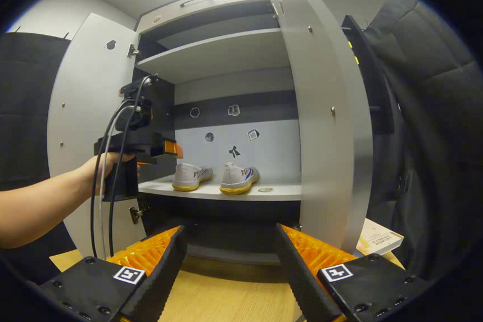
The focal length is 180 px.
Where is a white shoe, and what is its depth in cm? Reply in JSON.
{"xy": [239, 177], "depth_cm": 38.7}
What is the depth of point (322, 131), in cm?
17.2
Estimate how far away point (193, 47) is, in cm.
42.8
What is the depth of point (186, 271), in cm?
43.0
